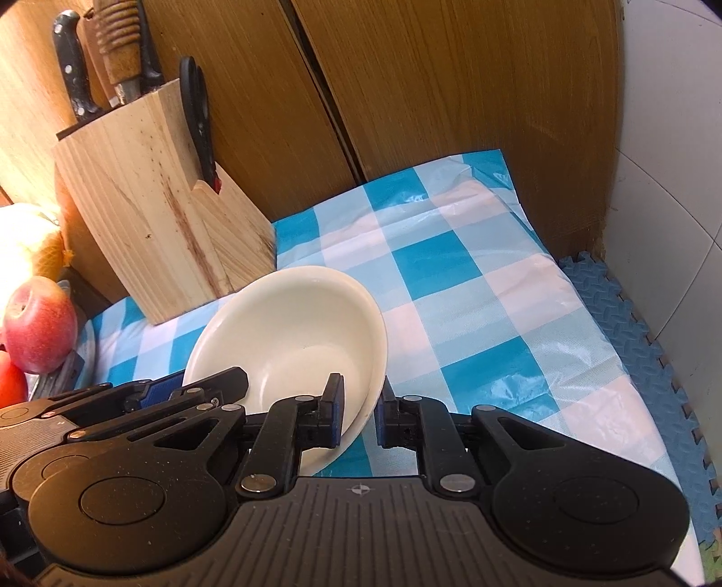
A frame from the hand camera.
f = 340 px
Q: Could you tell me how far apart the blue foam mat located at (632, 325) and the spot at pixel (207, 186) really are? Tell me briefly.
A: roughly 0.614 meters
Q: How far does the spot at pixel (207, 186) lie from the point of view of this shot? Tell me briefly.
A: Roughly 0.241 meters from the viewpoint.
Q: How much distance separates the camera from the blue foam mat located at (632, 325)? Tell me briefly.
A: About 0.422 meters from the camera.
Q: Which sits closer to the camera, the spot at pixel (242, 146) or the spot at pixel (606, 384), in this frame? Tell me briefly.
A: The spot at pixel (606, 384) is closer to the camera.
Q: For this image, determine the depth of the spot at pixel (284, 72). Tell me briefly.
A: It's 0.237 meters away.
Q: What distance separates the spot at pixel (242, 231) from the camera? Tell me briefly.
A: Roughly 0.272 meters.
